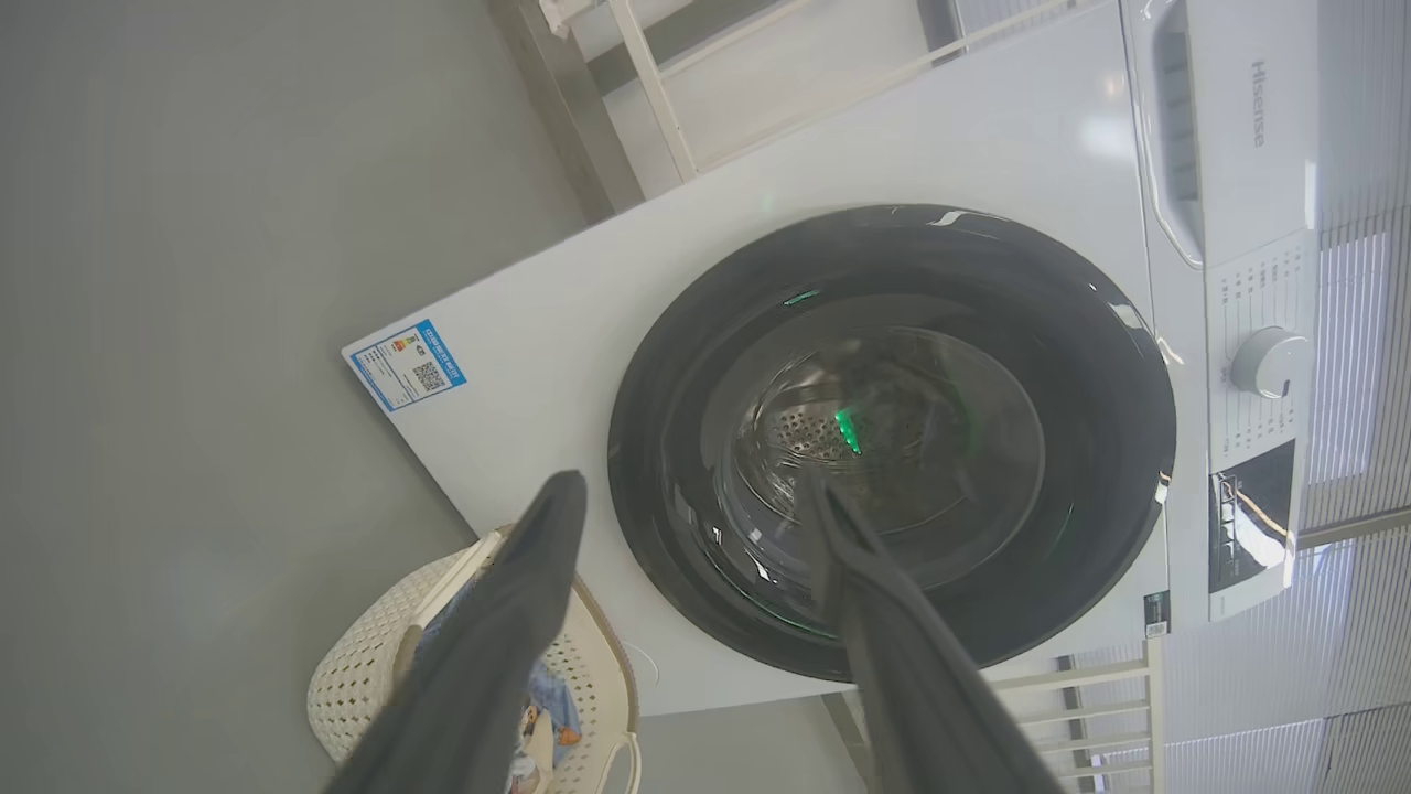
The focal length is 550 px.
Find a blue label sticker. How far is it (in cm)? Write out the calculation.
Location: (409, 367)
Edge pixels: (392, 336), (422, 398)
Apparent size = sqrt((422 - 392)**2 + (398 - 336)**2) = 69 px
Physical size ~ 6.4 cm
Distance from the camera = focal length * physical size / apparent size = 550 * 6.4 / 69 = 51.0 cm
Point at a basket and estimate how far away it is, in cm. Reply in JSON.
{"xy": [365, 665], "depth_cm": 41.9}
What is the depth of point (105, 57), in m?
0.454
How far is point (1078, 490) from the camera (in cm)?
45.2
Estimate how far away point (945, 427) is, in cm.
49.8
